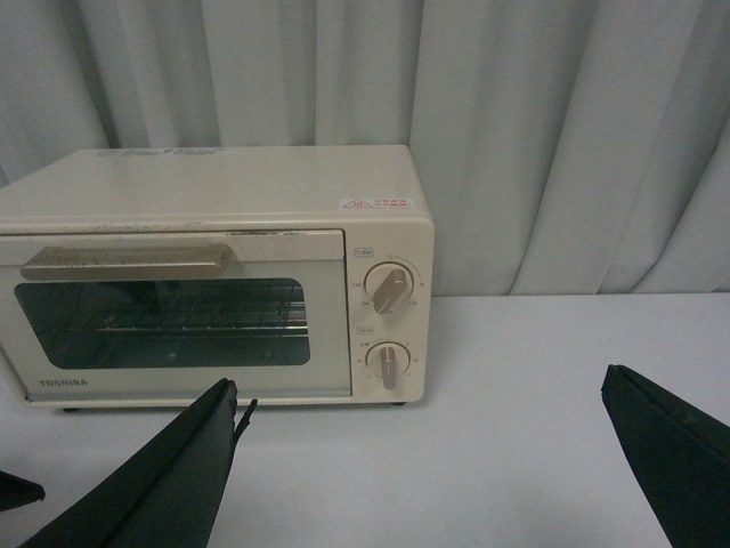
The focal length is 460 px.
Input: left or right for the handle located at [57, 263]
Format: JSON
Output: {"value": "left"}
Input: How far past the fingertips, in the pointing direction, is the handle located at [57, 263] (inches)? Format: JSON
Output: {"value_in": 7.2}
